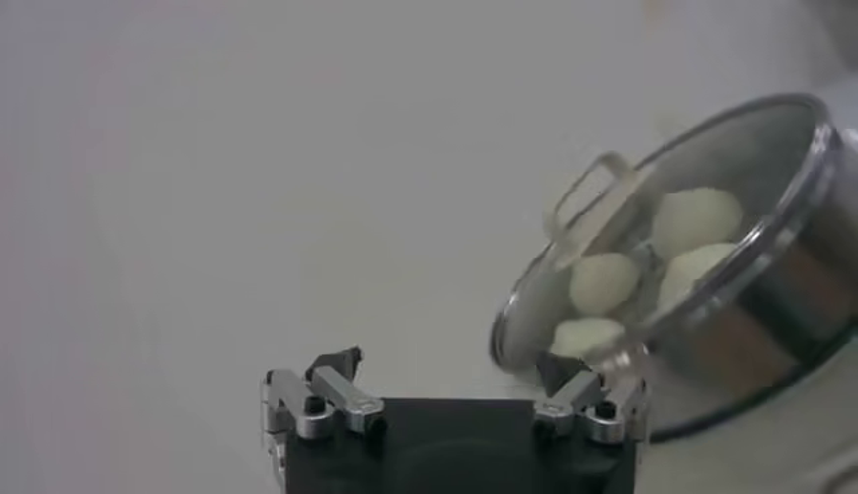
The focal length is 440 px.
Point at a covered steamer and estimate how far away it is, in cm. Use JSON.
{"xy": [751, 324], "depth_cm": 23.8}
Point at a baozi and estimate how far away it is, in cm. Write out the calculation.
Position in the image: (603, 282)
Edge pixels: (570, 285), (636, 285)
Apparent span = 636 - 570 = 66 px
Physical span ≈ 6.3 cm
Distance from the camera = focal length · physical span / apparent span = 440 · 6.3 / 66 = 42.0 cm
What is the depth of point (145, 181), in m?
0.62
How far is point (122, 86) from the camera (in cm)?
61.9
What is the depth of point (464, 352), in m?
0.66
